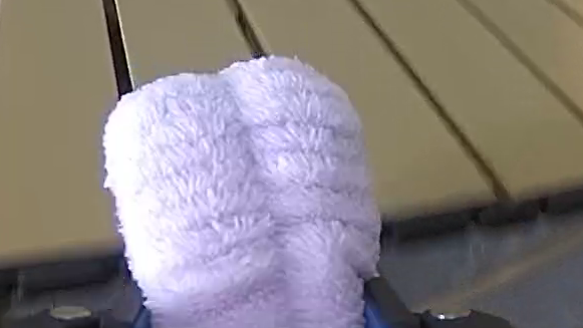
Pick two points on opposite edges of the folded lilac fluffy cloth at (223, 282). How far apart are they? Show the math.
Physical size ≈ 4.3 cm
Edge pixels: (140, 293), (377, 264)
Size in the image = √((377 − 140)² + (293 − 264)²) = 239 px
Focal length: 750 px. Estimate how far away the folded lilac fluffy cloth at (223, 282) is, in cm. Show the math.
Distance = focal length × physical size / size in the image = 750 × 4.3 / 239 = 13.5 cm
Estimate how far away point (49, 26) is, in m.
0.346
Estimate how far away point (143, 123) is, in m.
0.147
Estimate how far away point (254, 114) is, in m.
0.151
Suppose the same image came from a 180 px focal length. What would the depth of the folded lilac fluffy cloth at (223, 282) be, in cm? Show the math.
Distance = focal length × physical size / size in the image = 180 × 4.3 / 239 = 3.2 cm
